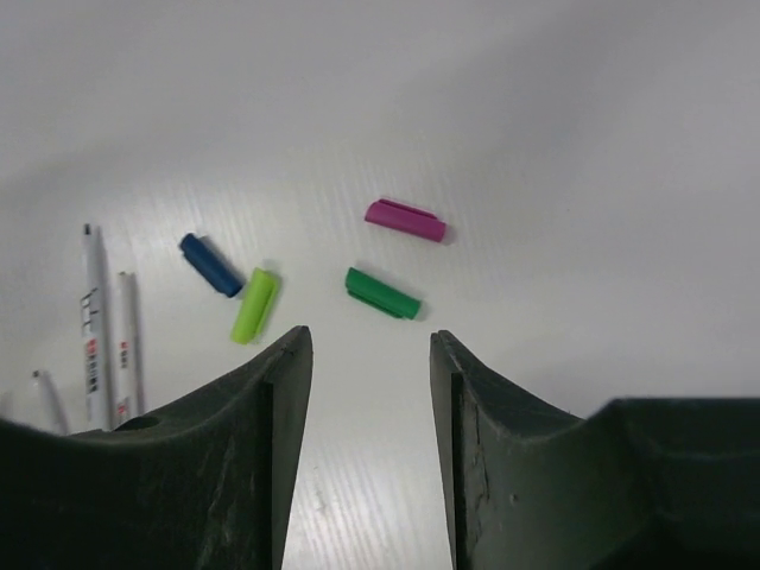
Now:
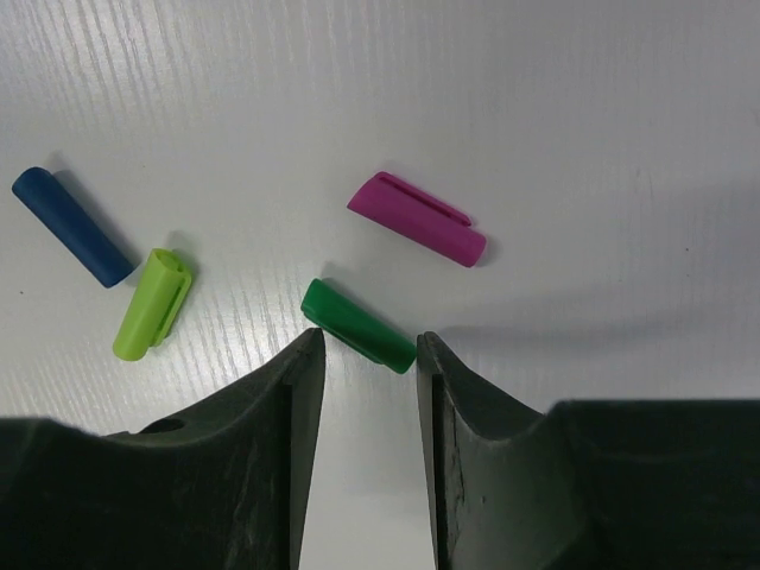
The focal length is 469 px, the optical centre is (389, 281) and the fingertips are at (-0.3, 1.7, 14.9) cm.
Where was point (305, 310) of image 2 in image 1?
[348, 288]
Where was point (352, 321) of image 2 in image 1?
[375, 290]
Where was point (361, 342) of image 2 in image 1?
[384, 303]
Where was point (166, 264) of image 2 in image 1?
[263, 274]
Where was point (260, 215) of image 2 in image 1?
[316, 238]
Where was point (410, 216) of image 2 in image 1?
[400, 217]
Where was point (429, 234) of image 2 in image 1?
[412, 225]
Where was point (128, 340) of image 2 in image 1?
[240, 330]
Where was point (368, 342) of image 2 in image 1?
[388, 302]
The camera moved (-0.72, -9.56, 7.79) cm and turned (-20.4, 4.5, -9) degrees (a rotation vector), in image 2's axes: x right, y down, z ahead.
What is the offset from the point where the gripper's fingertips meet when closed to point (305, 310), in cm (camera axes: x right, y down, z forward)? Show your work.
Match in image 1: (348, 288)
Lens distortion: small
Without the rotation = (348, 288) rotated by (20.4, -4.5, 9) degrees = (320, 104)
Parallax in y = 104 - 310 = -206 px
Pixels from centre = 104 - 281 = -177 px
Depth = (focal length * move down - pixels from centre * move ahead) / parallax = (469 * (-9.56) - (-177) * 7.79) / (-206) = (-4483.64 - (-1378.83)) / (-206) = -3104.81 / (-206) = 15.1 cm
Right of the camera = (x - centre x) * depth / focal length = (305 - 389) * 15.1 / 469 = -2.7 cm
Down from the camera = (y - centre y) * depth / focal length = (310 - 281) * 15.1 / 469 = 0.9 cm
From the fingertips = (right, down, depth) - fingertips = (-2.7, 0.9, 15.1) - (-0.3, 1.7, 14.9) = (-2.4, -0.8, 0.2) cm
If I closed now, would that point be between the fingertips? maybe
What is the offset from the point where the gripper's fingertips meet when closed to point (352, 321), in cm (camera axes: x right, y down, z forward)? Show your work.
Match in image 1: (375, 290)
Lens distortion: small
Without the rotation = (375, 290) rotated by (20.4, -4.5, 9) degrees = (348, 111)
Parallax in y = 111 - 321 = -210 px
Pixels from centre = 111 - 281 = -170 px
Depth = (focal length * move down - pixels from centre * move ahead) / parallax = (469 * (-9.56) - (-170) * 7.79) / (-210) = (-4483.64 - (-1324.3)) / (-210) = -3159.34 / (-210) = 15.0 cm
Right of the camera = (x - centre x) * depth / focal length = (352 - 389) * 15.0 / 469 = -1.2 cm
Down from the camera = (y - centre y) * depth / focal length = (321 - 281) * 15.0 / 469 = 1.3 cm
From the fingertips = (right, down, depth) - fingertips = (-1.2, 1.3, 15.0) - (-0.3, 1.7, 14.9) = (-0.9, -0.4, 0.1) cm
If I closed now, would that point be between the fingertips? yes
